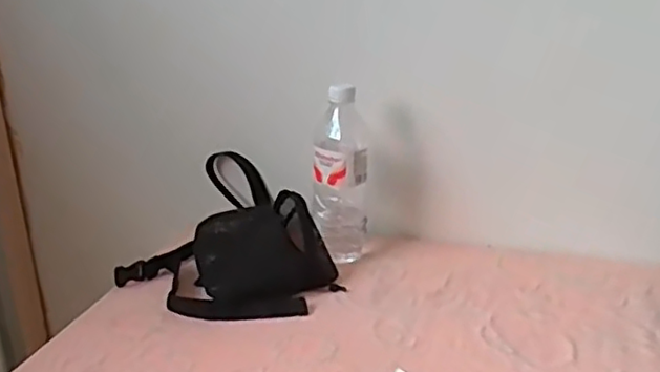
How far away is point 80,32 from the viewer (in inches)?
44.26

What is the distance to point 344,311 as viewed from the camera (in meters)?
0.778

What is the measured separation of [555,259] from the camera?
0.901 metres

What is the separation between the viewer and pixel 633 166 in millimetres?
1054

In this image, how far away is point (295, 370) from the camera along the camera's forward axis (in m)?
0.666

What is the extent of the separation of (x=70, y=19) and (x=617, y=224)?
0.906m

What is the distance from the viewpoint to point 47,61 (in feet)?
3.588

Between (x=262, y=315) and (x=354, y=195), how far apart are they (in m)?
0.203

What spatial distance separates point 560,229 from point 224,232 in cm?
51.9

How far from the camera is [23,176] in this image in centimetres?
113.4

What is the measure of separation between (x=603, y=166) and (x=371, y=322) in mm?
507

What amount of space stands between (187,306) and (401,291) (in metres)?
0.255

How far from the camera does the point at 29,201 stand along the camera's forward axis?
1.156 meters

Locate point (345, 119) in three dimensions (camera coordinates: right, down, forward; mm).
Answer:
(15, -78, 851)

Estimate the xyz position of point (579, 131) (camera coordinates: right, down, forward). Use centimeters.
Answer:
(35.9, -7.4, 108.2)

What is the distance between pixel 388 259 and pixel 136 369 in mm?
377

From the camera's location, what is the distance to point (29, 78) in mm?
1079

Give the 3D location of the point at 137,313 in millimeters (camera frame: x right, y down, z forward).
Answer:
(-222, 147, 757)
